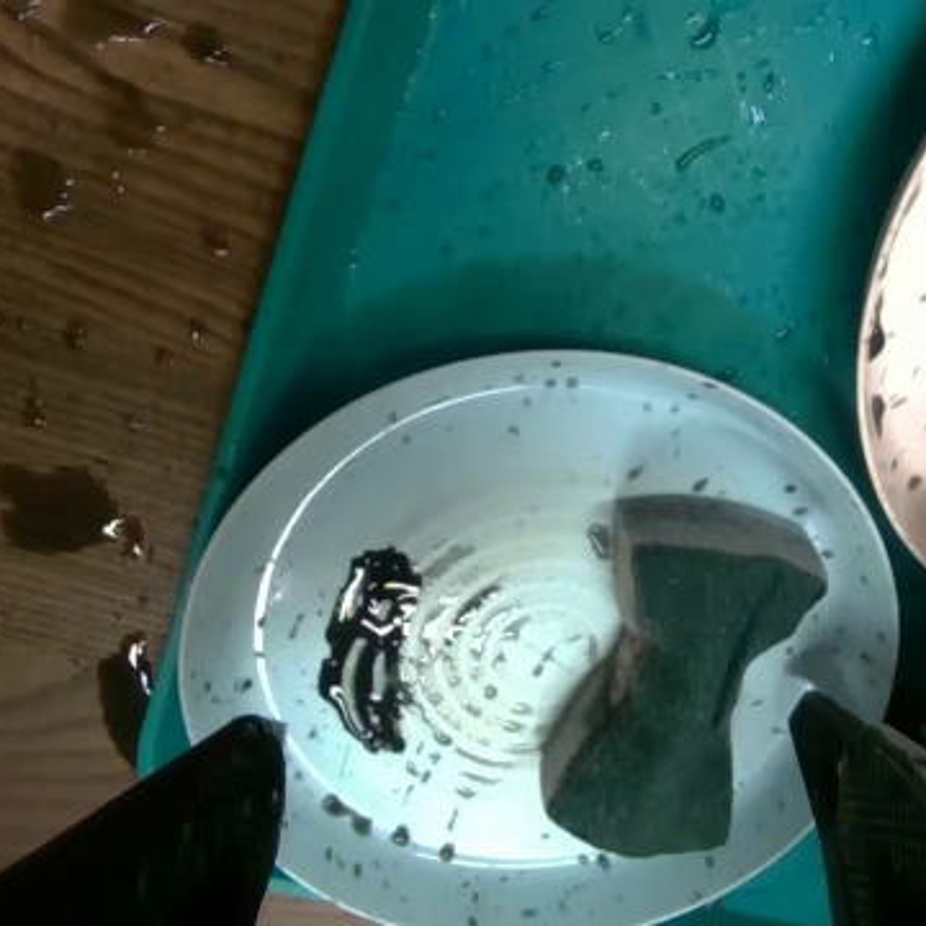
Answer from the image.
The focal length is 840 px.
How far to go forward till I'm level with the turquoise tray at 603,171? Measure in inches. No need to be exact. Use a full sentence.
The approach depth from the fingertips to the turquoise tray is about 5 inches.

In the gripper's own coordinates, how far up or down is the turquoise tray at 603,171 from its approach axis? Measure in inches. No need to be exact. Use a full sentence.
The TCP, moving up or down in gripper coordinates to center on the turquoise tray at 603,171, needs to go 2 inches up.

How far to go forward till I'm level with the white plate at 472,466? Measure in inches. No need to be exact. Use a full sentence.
The approach depth from the fingertips to the white plate at 472,466 is about 5 inches.

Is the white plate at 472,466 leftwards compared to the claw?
yep

